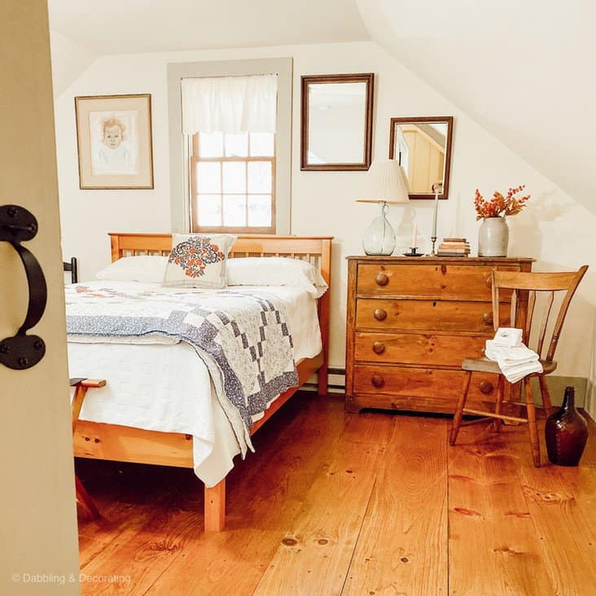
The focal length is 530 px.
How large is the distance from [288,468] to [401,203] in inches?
74.7

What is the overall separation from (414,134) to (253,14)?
121 centimetres

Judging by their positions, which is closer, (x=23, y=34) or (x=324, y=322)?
(x=23, y=34)

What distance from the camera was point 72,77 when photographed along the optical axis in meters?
3.74

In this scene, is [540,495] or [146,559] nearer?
[146,559]

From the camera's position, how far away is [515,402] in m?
2.86

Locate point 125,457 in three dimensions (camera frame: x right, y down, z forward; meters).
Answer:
(-0.62, 0.57, 1.90)

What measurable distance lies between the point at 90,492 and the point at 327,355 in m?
1.86

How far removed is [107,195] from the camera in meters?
3.86

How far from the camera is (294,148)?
356cm

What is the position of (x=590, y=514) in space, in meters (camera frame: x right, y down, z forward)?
(1.11, 0.82, 2.02)

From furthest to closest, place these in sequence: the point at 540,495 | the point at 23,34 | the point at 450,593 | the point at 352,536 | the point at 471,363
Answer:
the point at 471,363, the point at 540,495, the point at 352,536, the point at 450,593, the point at 23,34

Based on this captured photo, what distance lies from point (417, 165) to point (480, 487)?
2.03 metres

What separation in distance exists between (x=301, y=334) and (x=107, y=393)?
1.32 meters

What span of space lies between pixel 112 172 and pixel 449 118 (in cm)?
234

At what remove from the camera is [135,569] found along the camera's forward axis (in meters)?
1.63

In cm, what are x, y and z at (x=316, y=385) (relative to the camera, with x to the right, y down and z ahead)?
(13, 60, 366)

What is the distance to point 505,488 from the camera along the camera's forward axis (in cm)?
223

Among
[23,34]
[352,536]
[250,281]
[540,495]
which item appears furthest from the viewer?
[250,281]

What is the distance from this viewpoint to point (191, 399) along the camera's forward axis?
178 centimetres

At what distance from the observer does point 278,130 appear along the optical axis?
11.6 ft

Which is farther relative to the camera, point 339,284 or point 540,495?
point 339,284

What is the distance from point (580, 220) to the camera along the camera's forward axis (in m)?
3.22
